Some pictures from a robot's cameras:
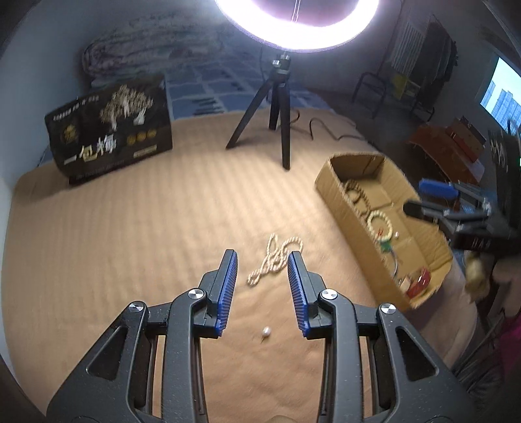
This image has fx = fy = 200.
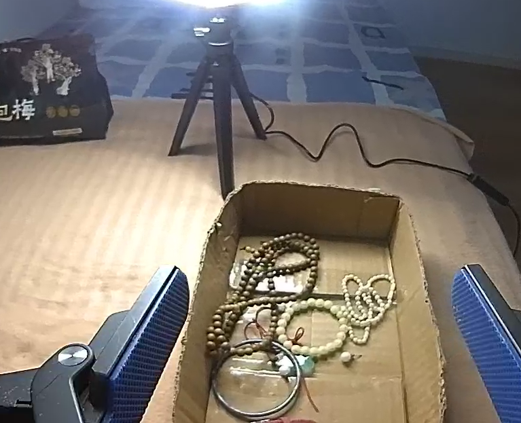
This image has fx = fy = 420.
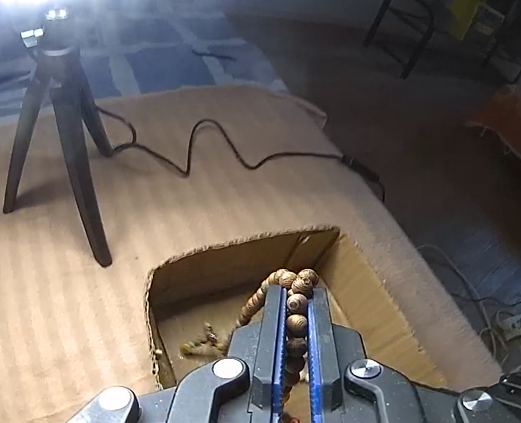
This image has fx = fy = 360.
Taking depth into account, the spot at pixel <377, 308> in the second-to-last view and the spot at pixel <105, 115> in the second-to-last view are 46.2 cm apart.
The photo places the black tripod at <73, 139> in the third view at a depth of 24.0 cm.
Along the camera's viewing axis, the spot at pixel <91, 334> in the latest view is 25.3 cm out.
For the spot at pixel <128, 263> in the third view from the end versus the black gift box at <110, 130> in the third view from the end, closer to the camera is the spot at pixel <128, 263> in the third view from the end.
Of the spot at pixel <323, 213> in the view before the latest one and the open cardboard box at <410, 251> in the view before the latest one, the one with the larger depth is the spot at pixel <323, 213> in the view before the latest one.
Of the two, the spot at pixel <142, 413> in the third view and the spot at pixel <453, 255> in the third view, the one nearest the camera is the spot at pixel <142, 413> in the third view.
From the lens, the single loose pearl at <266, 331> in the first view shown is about 19.4 cm away.
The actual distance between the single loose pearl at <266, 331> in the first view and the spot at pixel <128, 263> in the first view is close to 19.4 cm.
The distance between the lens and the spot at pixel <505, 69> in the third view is 233.0 cm.
